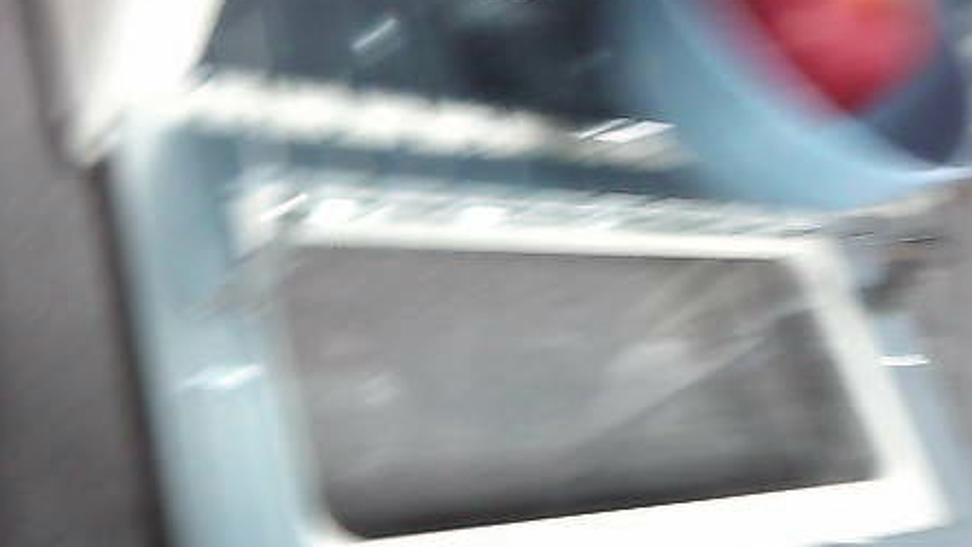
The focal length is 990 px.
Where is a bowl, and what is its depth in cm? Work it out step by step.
Pixel: (675, 90)
Edge pixels: (611, 28), (968, 28)
Span in the image = 968 - 611 = 357 px
Real span: about 11.7 cm
Depth = focal length * real span / span in the image = 990 * 11.7 / 357 = 32.4 cm
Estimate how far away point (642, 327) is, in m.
0.388
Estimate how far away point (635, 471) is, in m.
0.354
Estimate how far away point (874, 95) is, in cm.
34.6
